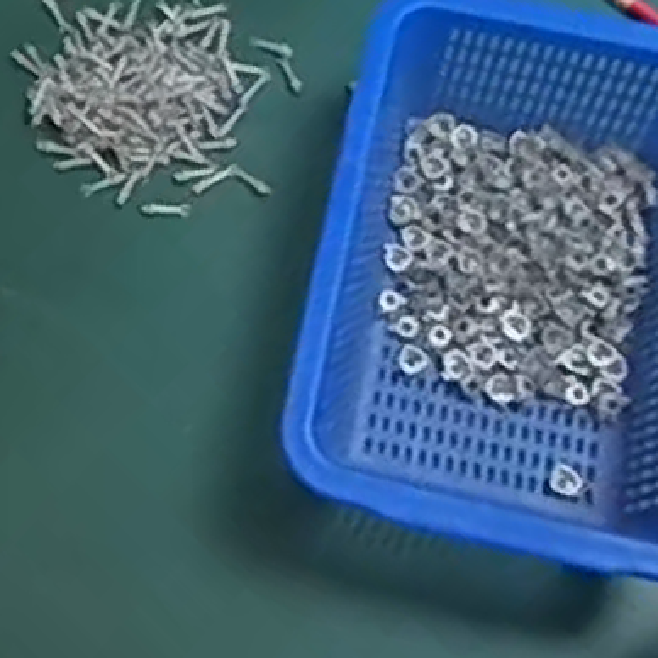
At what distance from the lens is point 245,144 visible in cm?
64.7

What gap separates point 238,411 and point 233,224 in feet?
0.329

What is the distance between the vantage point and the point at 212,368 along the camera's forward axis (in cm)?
61.2

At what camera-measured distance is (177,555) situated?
1.923 ft

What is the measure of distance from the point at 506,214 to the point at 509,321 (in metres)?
0.058

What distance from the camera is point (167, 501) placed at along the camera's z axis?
1.935 ft

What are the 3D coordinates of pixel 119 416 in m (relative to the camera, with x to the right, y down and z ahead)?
(-0.105, 0.044, 0.601)

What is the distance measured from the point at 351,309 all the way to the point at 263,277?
50 mm

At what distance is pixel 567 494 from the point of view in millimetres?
599

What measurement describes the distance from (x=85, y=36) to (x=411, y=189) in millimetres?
203

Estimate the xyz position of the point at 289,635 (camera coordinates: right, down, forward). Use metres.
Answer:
(-0.020, 0.144, 0.586)

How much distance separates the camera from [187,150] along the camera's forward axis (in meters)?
0.641

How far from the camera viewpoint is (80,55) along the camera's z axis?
65.2 cm

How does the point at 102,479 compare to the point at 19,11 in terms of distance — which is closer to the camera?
the point at 102,479

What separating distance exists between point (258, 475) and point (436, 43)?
0.775 feet

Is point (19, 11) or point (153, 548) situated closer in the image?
point (153, 548)

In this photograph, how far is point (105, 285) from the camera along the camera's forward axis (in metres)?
0.620

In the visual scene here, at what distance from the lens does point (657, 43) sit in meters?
0.597

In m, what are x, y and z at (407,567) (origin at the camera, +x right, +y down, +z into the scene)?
(0.037, 0.113, 0.595)

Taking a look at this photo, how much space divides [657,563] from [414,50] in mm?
275
